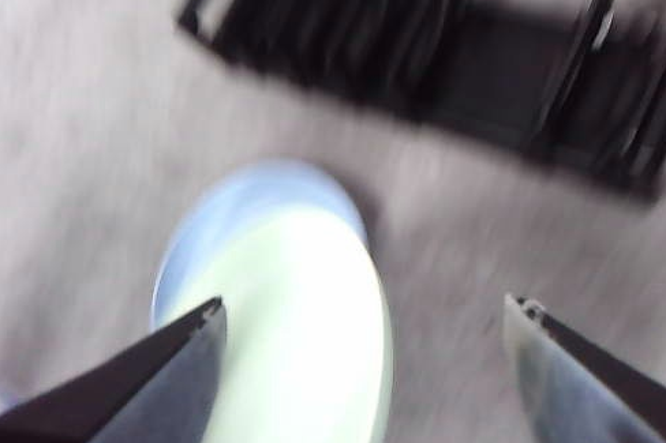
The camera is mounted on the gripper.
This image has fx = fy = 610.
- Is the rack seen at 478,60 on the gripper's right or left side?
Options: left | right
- right
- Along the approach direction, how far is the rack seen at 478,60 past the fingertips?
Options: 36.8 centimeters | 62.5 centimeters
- 36.8 centimeters
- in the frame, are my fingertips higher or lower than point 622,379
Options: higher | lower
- higher
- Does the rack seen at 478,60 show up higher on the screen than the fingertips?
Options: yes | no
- yes
